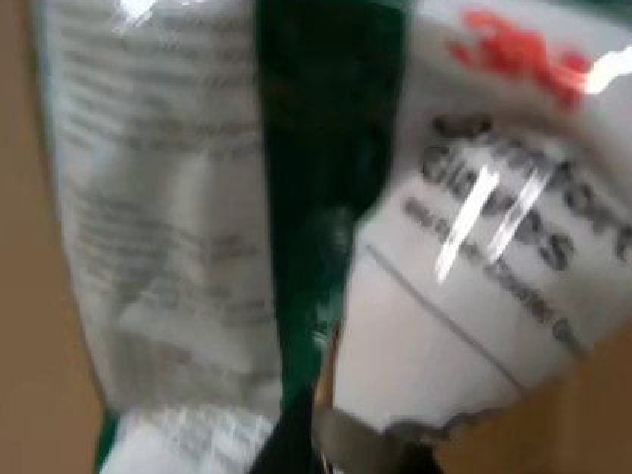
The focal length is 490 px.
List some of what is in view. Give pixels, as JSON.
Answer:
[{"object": "green-and-white glove packet", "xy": [534, 259]}]

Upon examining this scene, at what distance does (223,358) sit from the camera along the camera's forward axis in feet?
0.44

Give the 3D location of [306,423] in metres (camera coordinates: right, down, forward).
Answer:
(-0.001, 0.028, 0.075)

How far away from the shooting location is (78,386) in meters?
0.36

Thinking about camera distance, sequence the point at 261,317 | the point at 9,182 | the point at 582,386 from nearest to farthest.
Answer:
the point at 261,317
the point at 9,182
the point at 582,386

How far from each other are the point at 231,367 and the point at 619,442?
73.0cm

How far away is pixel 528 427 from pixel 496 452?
0.212ft

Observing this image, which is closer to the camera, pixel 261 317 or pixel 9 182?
pixel 261 317

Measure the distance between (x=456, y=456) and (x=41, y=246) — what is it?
528 millimetres

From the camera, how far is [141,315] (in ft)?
0.45

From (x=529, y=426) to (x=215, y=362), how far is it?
67.8cm

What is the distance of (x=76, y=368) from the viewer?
355mm

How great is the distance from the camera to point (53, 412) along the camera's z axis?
1.165 ft

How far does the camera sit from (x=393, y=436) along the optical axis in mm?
68

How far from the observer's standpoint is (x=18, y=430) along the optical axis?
1.140 ft

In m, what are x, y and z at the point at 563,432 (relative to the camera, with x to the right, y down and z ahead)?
(0.374, 0.296, 0.724)

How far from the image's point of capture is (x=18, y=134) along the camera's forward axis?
0.30 m

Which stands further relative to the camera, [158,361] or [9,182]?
[9,182]
